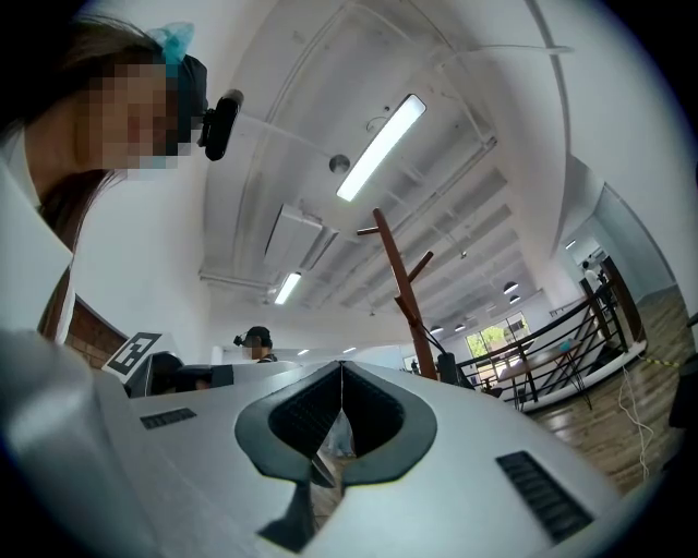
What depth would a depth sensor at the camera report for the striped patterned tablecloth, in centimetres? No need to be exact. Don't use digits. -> Not visible
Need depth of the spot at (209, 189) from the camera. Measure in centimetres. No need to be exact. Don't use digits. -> One hundred thirty-eight centimetres
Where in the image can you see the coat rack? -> (405, 286)
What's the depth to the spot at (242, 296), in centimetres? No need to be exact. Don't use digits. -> Three hundred forty-seven centimetres
